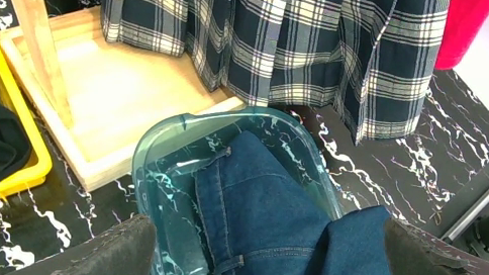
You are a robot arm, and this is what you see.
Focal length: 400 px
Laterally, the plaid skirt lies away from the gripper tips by 3.6 cm to the right.
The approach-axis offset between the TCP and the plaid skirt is 35.9 cm.
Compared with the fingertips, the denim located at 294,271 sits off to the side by 2.0 cm to the right.
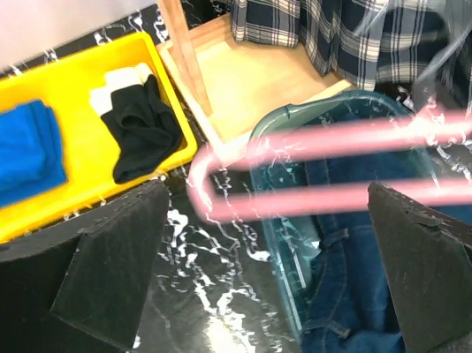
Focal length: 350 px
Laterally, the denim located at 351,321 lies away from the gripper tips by 8.8 cm to the right.
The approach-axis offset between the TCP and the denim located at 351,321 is 2.0 cm.
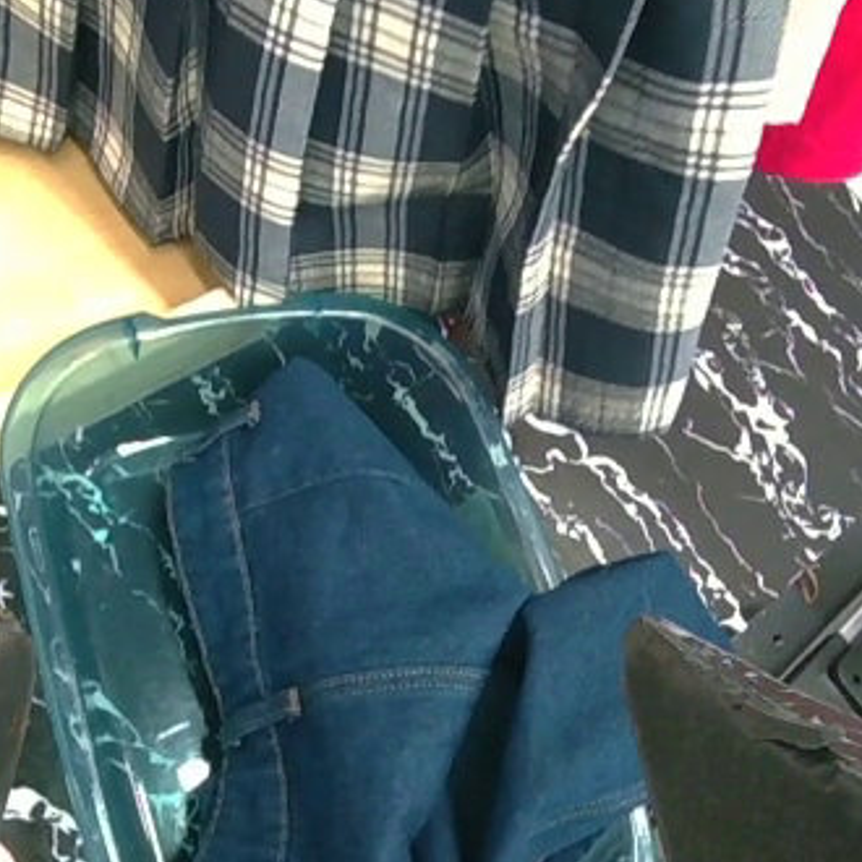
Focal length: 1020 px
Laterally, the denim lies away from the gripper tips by 3.5 cm to the right.
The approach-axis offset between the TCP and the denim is 12.0 cm.
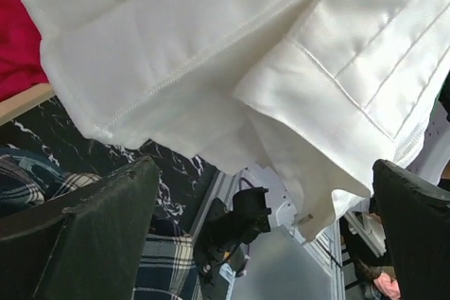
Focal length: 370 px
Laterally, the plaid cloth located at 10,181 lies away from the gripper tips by 25.6 cm to the left.
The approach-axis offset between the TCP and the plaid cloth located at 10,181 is 10.6 cm.
